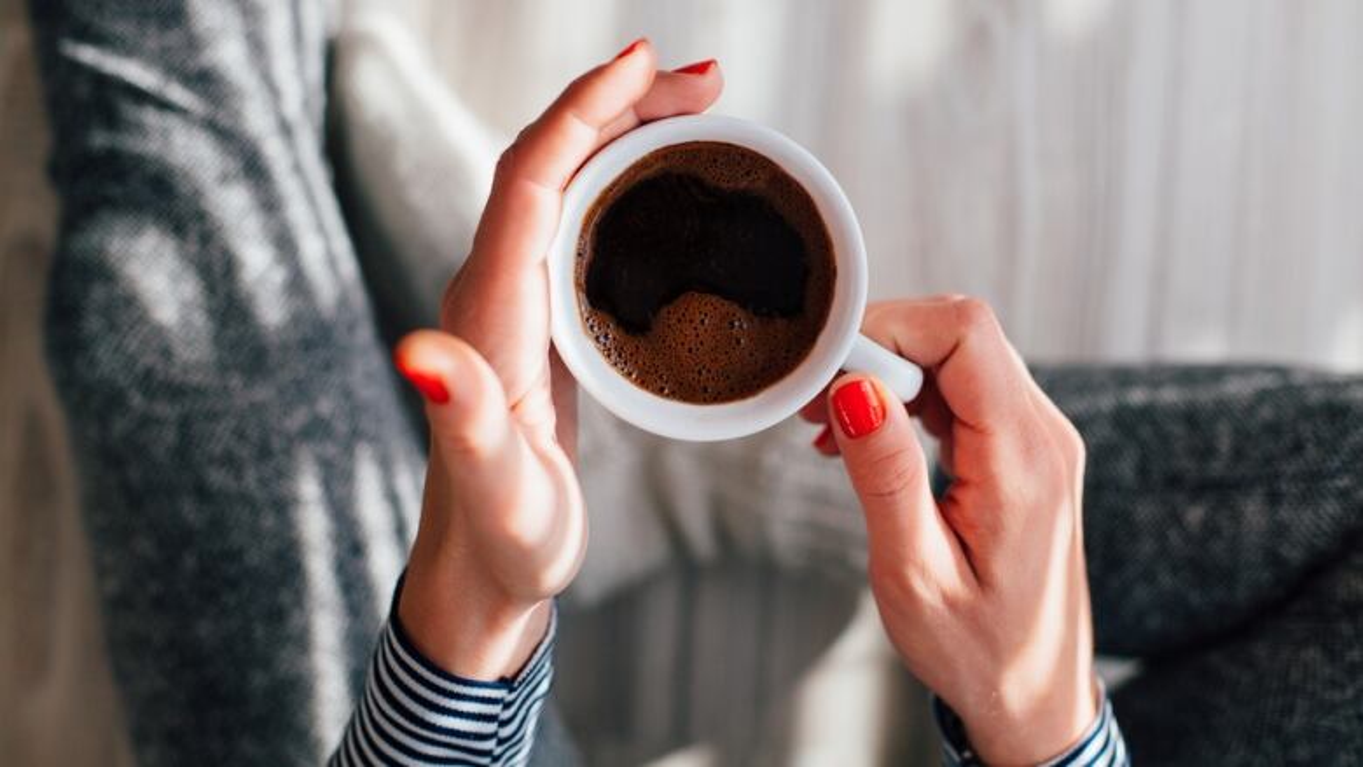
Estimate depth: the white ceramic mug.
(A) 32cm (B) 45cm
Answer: B
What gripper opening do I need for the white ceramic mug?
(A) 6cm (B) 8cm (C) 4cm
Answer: B
